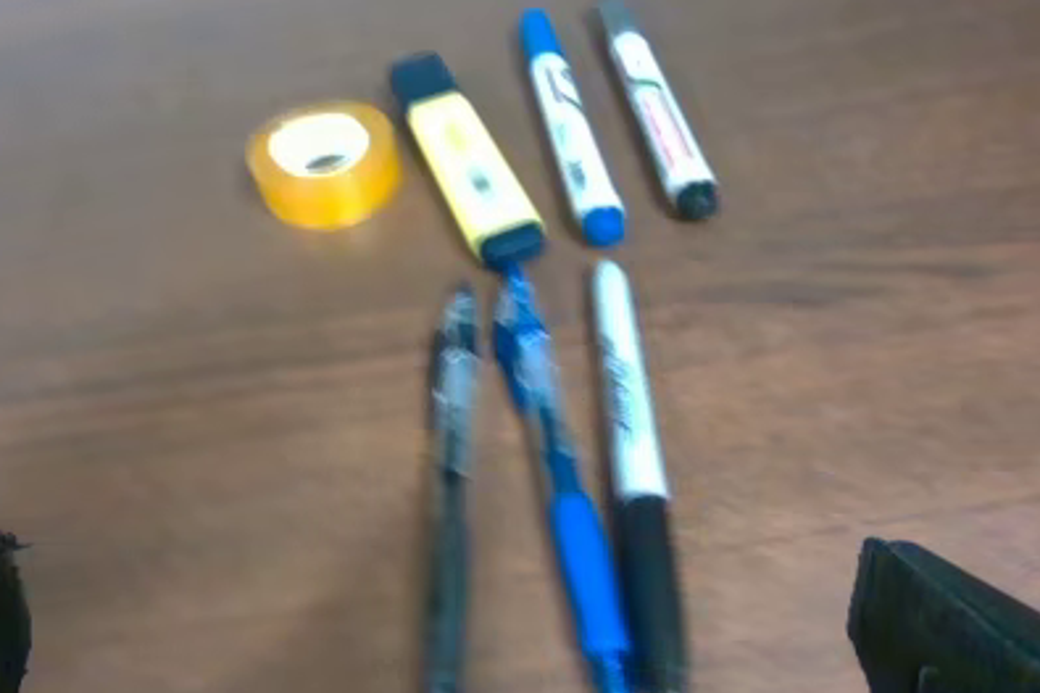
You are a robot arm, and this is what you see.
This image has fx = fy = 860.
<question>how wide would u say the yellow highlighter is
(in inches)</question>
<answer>1.0 inches</answer>
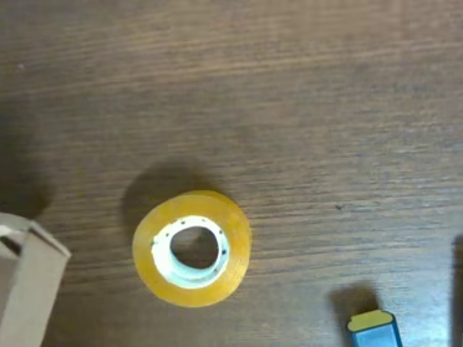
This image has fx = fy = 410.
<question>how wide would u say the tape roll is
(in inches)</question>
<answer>2.2 inches</answer>
